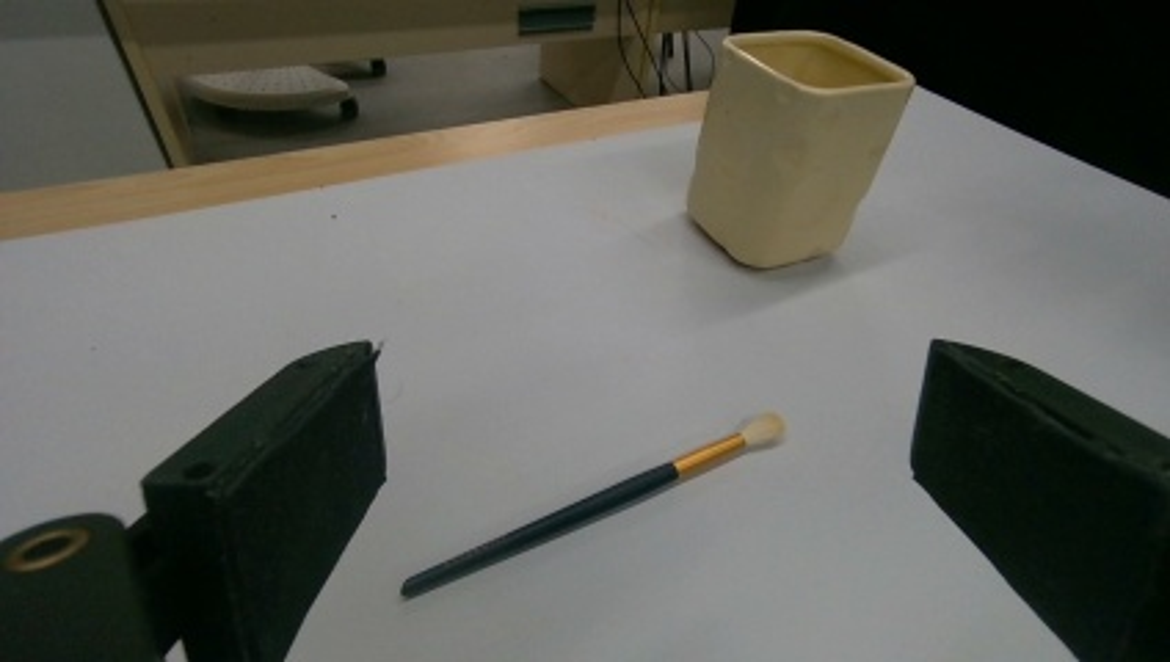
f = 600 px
Where is the cup located with respect to the camera? Answer as x, y, z in cm, with axes x right, y down, z forward. (10.4, -10.8, 27.9)
Relative to the camera, what is the 3D location of the thin paintbrush? Give three values in cm along the axes x right, y down, z forward. (7.6, 4.3, 25.5)
